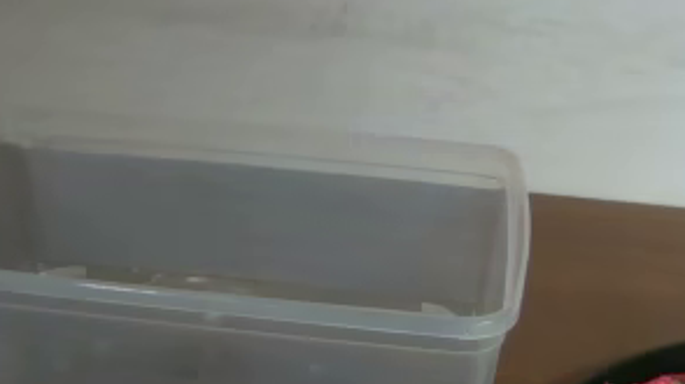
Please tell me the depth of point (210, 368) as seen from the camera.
12.1 inches.
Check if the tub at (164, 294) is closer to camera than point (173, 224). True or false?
True.
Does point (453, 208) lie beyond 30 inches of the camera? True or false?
False.
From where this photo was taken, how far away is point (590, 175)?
23.4 inches.
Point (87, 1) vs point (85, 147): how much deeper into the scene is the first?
5.5 inches.
